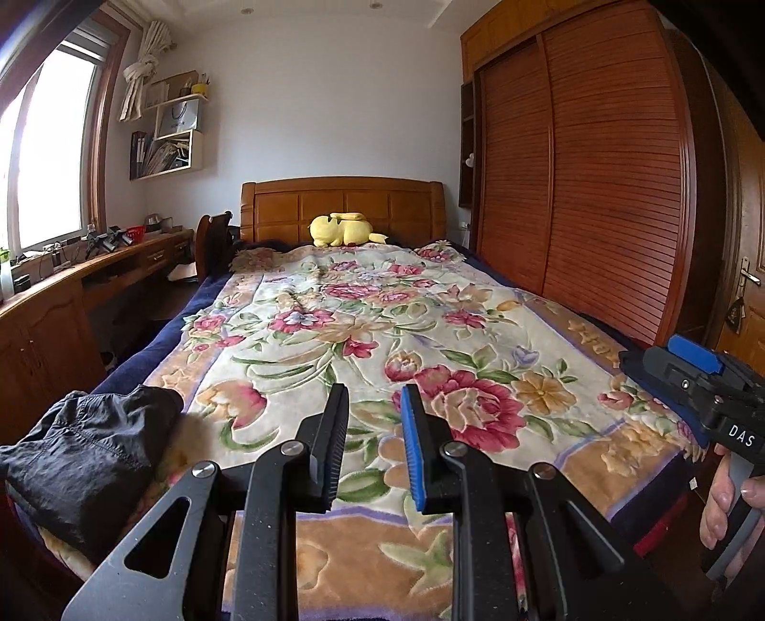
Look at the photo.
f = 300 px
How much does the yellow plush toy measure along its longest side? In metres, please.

0.363

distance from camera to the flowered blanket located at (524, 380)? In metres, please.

0.600

